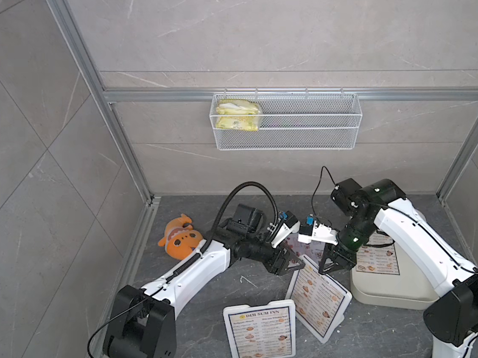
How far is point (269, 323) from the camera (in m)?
0.748
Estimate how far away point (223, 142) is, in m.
0.981
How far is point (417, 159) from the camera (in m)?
1.152
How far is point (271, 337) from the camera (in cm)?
77.2
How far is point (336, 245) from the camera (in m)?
0.695
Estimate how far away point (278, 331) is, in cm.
75.9
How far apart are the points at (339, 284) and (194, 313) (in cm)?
45.4
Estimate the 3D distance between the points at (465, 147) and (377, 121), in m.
0.338
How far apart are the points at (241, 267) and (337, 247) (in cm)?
43.4
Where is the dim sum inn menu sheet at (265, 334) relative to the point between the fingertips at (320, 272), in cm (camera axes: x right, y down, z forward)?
-13.6, 15.3, 0.3
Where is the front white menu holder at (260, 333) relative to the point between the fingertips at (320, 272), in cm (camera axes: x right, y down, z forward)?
-14.8, 15.0, 0.0
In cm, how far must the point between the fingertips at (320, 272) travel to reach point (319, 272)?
1.0
